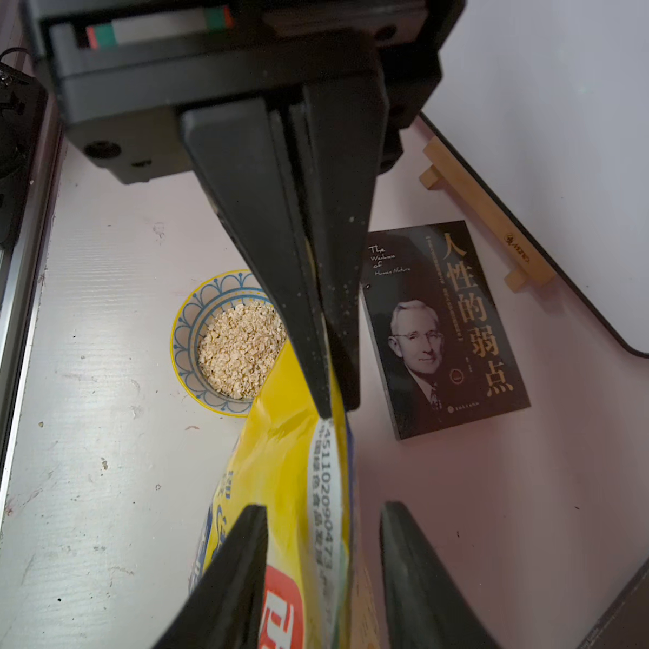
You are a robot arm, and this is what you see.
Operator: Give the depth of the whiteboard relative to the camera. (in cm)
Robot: That's 30.9 centimeters.
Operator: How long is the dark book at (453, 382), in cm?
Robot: About 20.6 centimeters.
